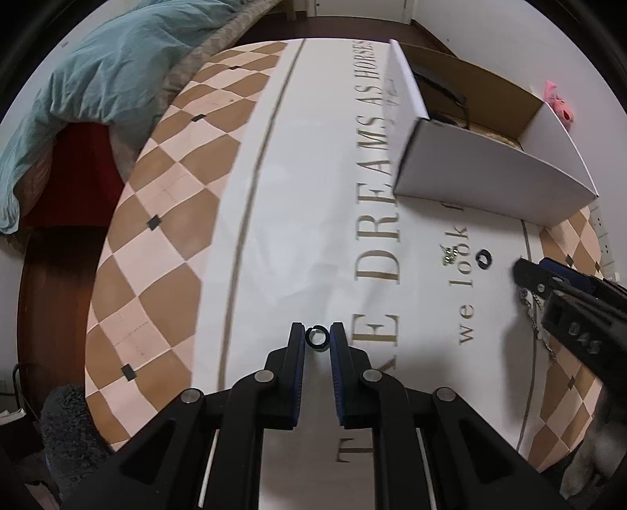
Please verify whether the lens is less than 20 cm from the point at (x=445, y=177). yep
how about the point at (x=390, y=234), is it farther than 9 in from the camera nope
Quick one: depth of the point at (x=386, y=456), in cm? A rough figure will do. 4 cm.
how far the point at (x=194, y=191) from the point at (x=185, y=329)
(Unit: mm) 103 mm
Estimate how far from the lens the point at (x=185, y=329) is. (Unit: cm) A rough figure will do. It's 13 cm away.
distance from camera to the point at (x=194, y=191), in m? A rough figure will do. It's roughly 0.16 m from the lens.
